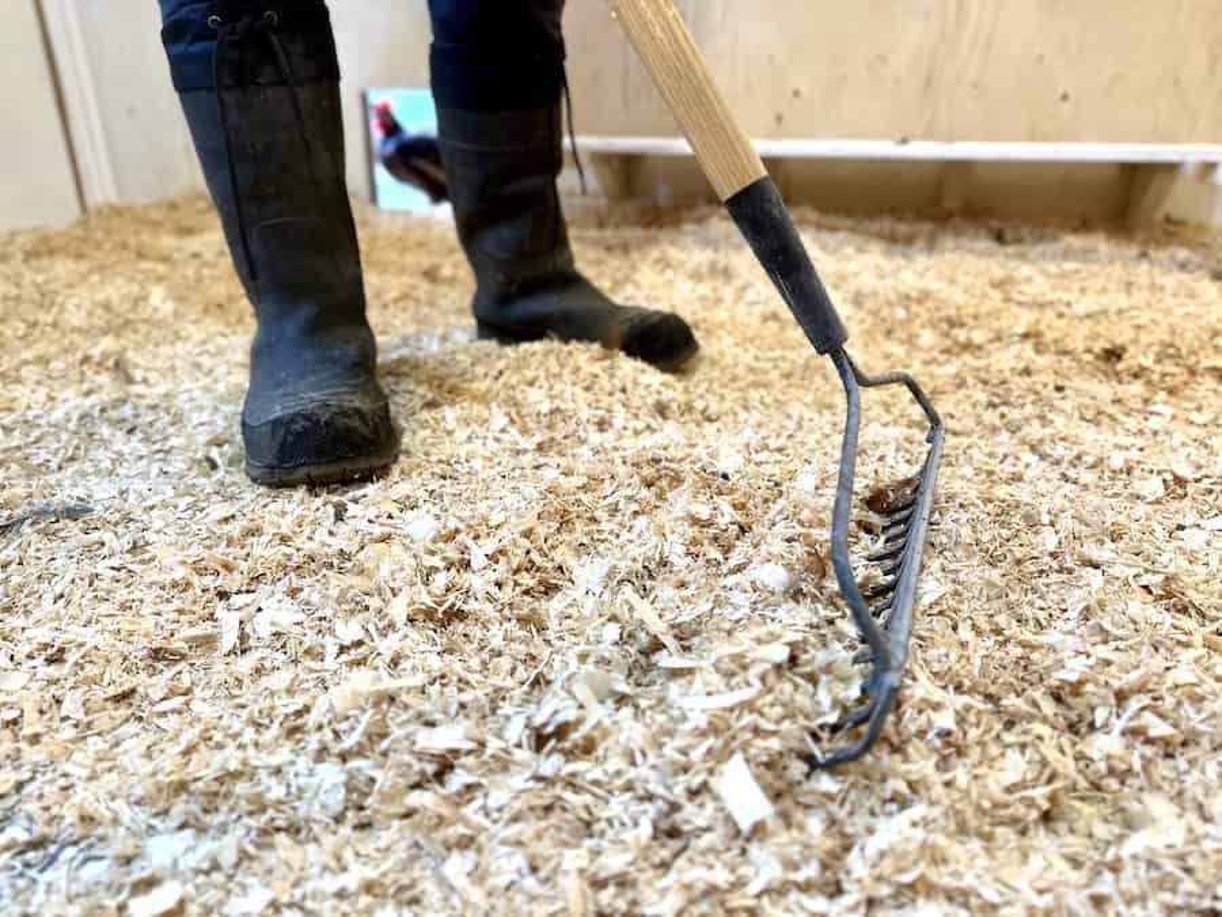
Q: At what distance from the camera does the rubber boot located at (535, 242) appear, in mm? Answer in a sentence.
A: The distance from the camera to the rubber boot located at (535, 242) is 1307 millimetres.
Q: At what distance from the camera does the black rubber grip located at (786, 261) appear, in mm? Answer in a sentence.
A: The distance from the camera to the black rubber grip located at (786, 261) is 918 millimetres.
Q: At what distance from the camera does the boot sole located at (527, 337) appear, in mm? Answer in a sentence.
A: The distance from the camera to the boot sole located at (527, 337) is 1337 millimetres.
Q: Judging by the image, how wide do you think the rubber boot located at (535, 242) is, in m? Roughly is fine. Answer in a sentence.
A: The rubber boot located at (535, 242) is roughly 0.11 metres across.
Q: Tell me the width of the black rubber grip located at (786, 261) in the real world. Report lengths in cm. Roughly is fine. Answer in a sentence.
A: To grasp the black rubber grip located at (786, 261), the gripper must open about 3 centimetres.
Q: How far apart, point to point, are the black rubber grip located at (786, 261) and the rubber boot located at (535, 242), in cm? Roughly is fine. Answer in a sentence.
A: The actual distance between the black rubber grip located at (786, 261) and the rubber boot located at (535, 242) is close to 45 centimetres.
